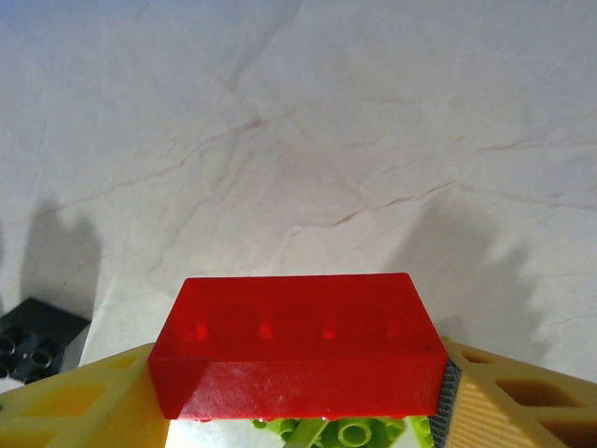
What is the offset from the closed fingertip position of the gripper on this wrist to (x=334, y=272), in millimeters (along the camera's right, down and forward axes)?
(17, -14, 74)

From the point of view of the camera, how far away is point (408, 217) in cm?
15.7

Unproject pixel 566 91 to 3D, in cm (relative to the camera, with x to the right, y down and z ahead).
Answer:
(10.3, -5.1, 13.8)

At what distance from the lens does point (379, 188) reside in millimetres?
153

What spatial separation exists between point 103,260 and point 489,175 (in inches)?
6.87

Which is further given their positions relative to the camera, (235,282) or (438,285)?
(438,285)

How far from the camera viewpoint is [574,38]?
13.2 centimetres

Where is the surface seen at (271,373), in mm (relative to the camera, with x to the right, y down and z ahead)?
(-5, 31, 77)

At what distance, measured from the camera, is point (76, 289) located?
176 millimetres

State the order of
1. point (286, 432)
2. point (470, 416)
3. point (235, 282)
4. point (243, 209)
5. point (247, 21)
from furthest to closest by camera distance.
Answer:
point (286, 432) > point (243, 209) > point (247, 21) > point (235, 282) > point (470, 416)

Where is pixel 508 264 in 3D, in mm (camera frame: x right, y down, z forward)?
(95, 17, 161)

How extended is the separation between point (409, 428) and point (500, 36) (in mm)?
188

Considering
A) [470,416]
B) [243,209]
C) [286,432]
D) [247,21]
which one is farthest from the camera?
[286,432]

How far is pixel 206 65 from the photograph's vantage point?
0.462ft

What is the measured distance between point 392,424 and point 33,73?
204mm

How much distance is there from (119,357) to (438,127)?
133mm

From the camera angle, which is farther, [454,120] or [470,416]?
[454,120]

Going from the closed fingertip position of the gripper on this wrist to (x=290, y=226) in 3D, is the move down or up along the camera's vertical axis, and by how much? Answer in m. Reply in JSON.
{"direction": "up", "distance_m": 0.035}

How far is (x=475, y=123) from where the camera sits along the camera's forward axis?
0.143m

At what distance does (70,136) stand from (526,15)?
183 millimetres

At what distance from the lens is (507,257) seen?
0.526 ft

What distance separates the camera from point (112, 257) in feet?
0.556

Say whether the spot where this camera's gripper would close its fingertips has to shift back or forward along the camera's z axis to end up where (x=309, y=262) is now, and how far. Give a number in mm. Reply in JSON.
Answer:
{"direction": "forward", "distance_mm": 73}

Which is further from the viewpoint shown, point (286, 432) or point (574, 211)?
point (286, 432)

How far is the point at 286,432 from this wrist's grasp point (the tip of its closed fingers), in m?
0.114

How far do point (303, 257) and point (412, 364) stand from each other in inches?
3.64

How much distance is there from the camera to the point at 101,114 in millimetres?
149
